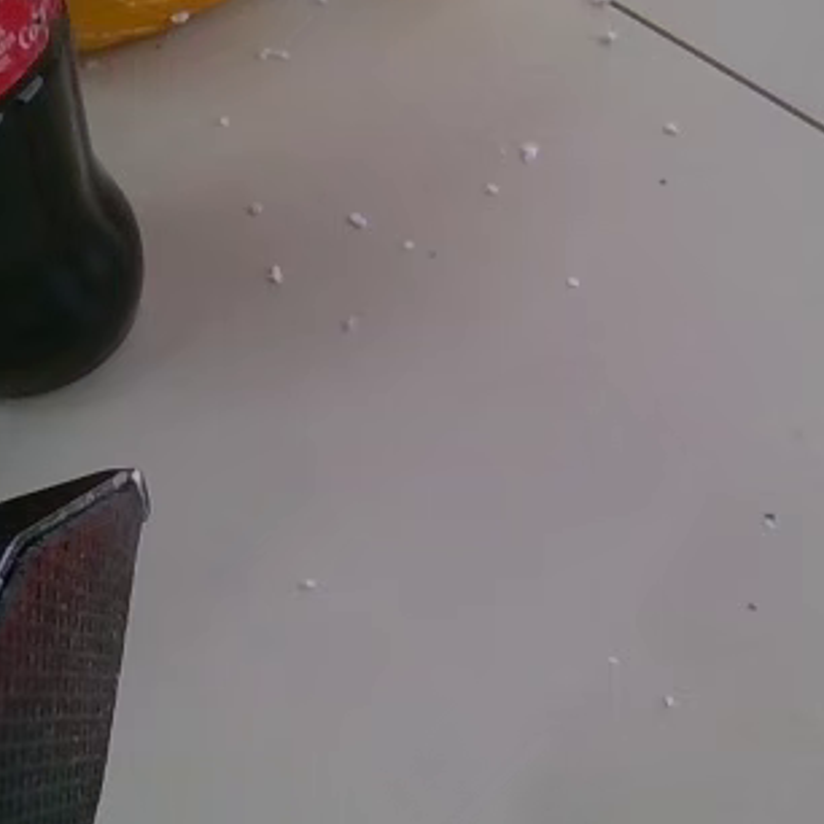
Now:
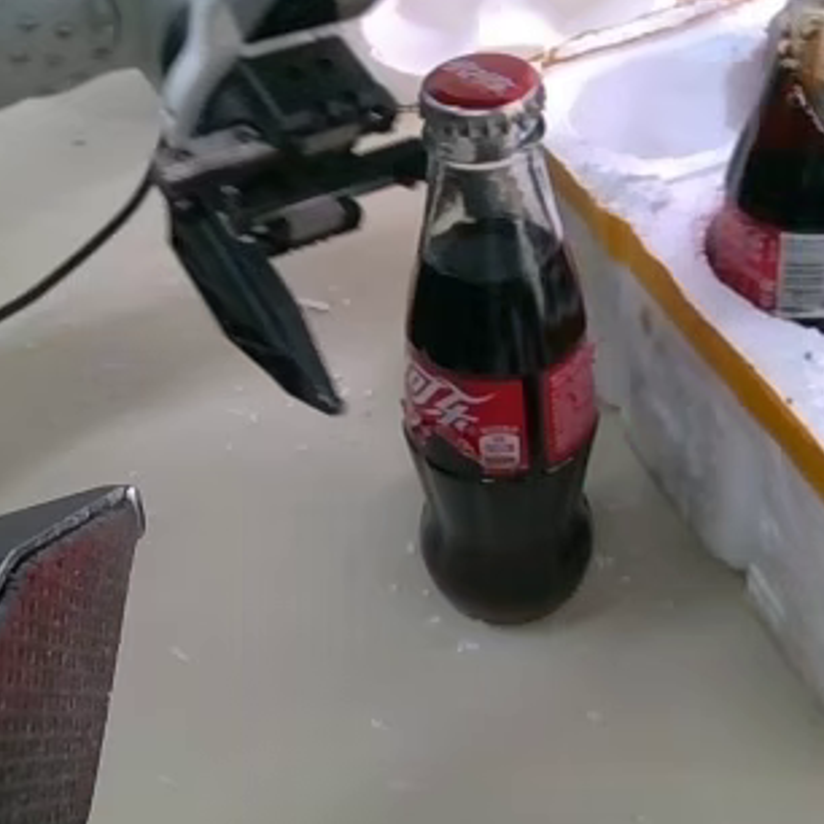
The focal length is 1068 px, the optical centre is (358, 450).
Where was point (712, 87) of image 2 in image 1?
out of view
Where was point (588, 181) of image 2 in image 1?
out of view
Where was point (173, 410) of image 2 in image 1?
out of view
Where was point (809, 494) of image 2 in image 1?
out of view
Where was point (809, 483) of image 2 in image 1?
out of view
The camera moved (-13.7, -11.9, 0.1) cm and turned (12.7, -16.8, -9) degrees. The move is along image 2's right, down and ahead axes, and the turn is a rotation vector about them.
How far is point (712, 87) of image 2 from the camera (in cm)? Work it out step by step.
Match in image 1: out of view, so can't triangulate
Depth by eye ≈ 38.2 cm
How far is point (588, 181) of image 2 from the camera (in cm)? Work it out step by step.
Match in image 1: out of view, so can't triangulate
Depth by eye ≈ 33.4 cm
